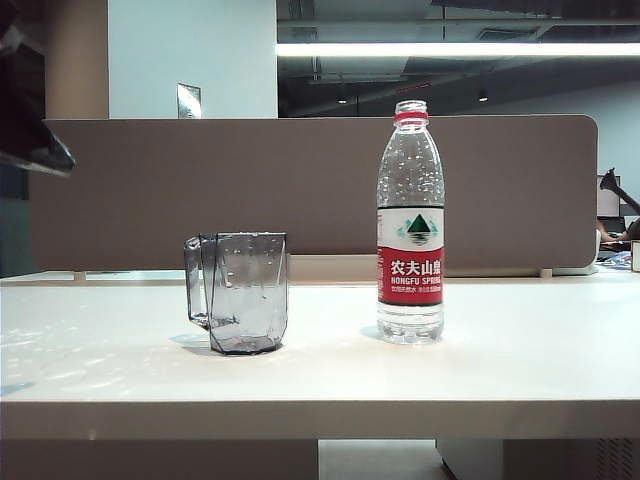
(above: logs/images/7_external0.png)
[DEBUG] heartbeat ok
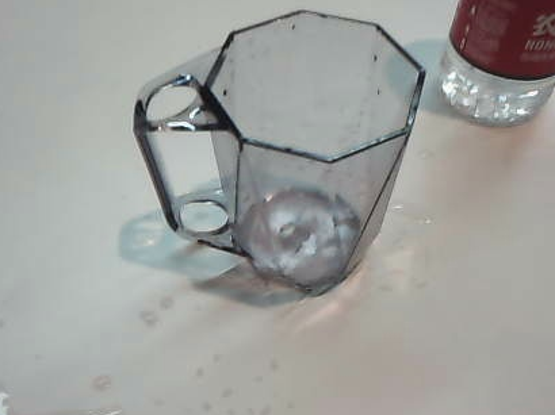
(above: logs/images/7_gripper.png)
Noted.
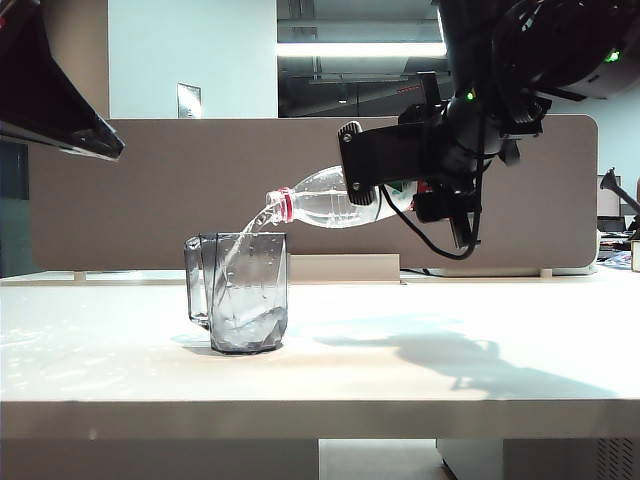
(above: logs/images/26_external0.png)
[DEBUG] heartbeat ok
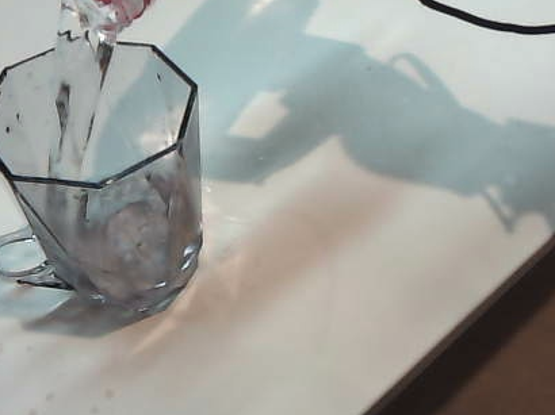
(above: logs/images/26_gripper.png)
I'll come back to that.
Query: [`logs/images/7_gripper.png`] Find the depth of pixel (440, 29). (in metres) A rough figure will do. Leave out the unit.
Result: 0.41
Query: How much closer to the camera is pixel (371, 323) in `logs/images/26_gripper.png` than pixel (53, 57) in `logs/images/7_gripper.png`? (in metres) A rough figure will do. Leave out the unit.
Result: 0.10
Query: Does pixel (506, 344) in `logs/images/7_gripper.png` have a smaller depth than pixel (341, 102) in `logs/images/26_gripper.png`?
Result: Yes
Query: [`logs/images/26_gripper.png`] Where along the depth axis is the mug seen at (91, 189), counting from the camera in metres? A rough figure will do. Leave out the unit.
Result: 0.21
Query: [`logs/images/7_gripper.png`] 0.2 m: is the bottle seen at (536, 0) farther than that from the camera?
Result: Yes
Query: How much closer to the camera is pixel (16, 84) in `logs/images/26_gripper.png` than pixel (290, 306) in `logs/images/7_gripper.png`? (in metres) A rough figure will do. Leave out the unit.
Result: 0.05
